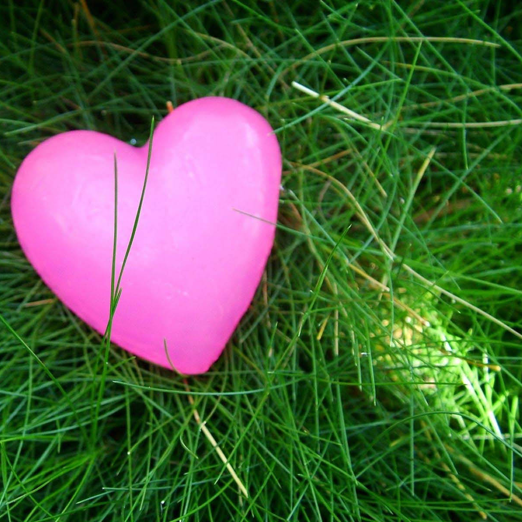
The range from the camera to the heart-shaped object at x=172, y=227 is 224 millimetres.
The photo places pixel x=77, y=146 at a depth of 235 millimetres.
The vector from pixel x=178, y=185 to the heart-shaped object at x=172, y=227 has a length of 11 millimetres.
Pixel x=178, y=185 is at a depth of 225 millimetres.
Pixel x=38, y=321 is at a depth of 261 millimetres.
